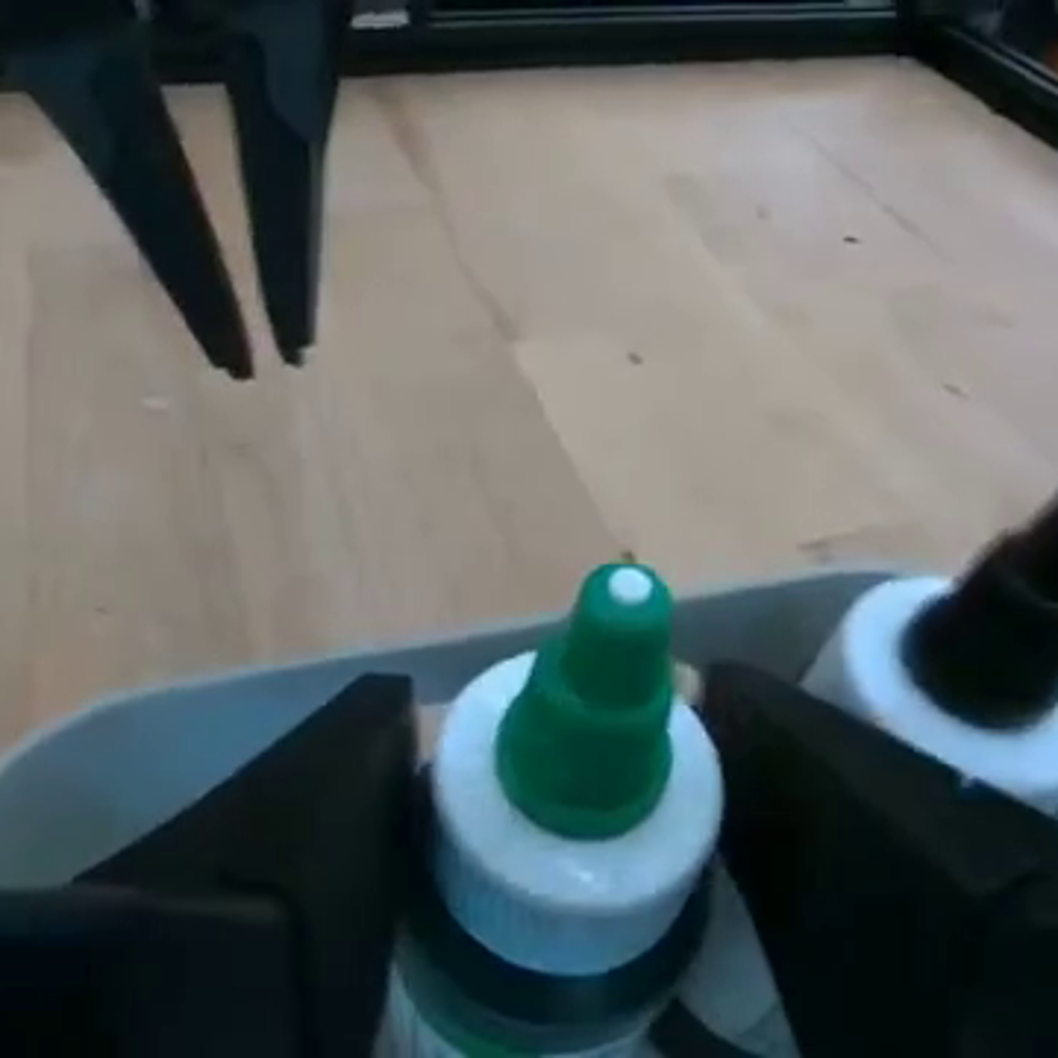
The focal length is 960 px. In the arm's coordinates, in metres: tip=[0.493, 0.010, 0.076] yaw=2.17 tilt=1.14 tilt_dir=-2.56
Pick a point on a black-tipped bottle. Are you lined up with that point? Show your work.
Black-tipped bottle: at (997, 636)
Going straight down, the gripper lands at: (510, 971)
Error right in the picture ≈ 0.038 m
Error up in the picture ≈ -0.008 m, ignoring height (the point only appears above the landing spot because of the viewpoint)
Picture right, in the arm's axes = (cos(yaw), sin(yaw)) = (cos(2.17), sin(2.17)) = (-0.564, 0.826)
Picture up, in the arm's axes = (-sin(yaw), cos(yaw)) = (-0.826, -0.564)
Move = error right × picture right + error up × picture up = 0.038 × (-0.564, 0.826) + (-0.008) × (-0.826, -0.564) = (-0.015, 0.036) m
Target = tip + move = (0.493, 0.010) + (-0.015, 0.036) = (0.478, 0.046) m
Distance to move = √((-0.015)² + 0.036²) = 0.039 m
Lined up (within 0.02 m)? 0.039 ≥ 0.02, so no
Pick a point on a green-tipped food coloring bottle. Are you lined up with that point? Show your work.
Green-tipped food coloring bottle: at (601, 733)
Going straight down, the gripper lands at: (510, 971)
Error right in the picture ≈ -0.001 m
Error up in the picture ≈ -0.022 m, ignoring height (the point only appears above the landing spot because of the viewpoint)
Picture right, in the arm's axes = (cos(yaw), sin(yaw)) = (cos(2.17), sin(2.17)) = (-0.564, 0.826)
Picture up, in the arm's axes = (-sin(yaw), cos(yaw)) = (-0.826, -0.564)
Move = error right × picture right + error up × picture up = -0.001 × (-0.564, 0.826) + (-0.022) × (-0.826, -0.564) = (0.019, 0.012) m
Target = tip + move = (0.493, 0.010) + (0.019, 0.012) = (0.512, 0.022) m
Distance to move = √(0.019² + 0.012²) = 0.022 m
Lined up (within 0.02 m)? 0.022 ≥ 0.02, so no
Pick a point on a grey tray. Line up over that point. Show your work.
Grey tray: at (204, 721)
Going straight down, the gripper lands at: (510, 971)
Error right in the picture ≈ -0.042 m
Error up in the picture ≈ 0.001 m
Picture right, in the arm's axes = (cos(yaw), sin(yaw)) = (cos(2.17), sin(2.17)) = (-0.564, 0.826)
Picture up, in the arm's axes = (-sin(yaw), cos(yaw)) = (-0.826, -0.564)
Move = error right × picture right + error up × picture up = -0.042 × (-0.564, 0.826) + 0.001 × (-0.826, -0.564) = (0.023, -0.035) m
Target = tip + move = (0.493, 0.010) + (0.023, -0.035) = (0.516, -0.025) m
Distance to move = √(0.023² + (-0.035)²) = 0.042 m
Lined up before the move (within 0.02 m)? 0.042 ≥ 0.02, so no
